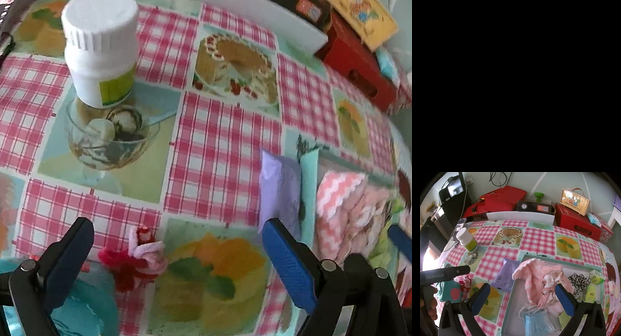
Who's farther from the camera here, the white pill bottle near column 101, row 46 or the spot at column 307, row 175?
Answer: spot at column 307, row 175
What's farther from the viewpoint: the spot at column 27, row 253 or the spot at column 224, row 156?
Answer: spot at column 224, row 156
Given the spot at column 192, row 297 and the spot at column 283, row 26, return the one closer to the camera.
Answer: spot at column 192, row 297
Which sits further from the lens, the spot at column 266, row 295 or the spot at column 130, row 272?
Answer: spot at column 266, row 295
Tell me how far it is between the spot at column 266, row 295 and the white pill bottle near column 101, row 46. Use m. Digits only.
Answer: 0.257
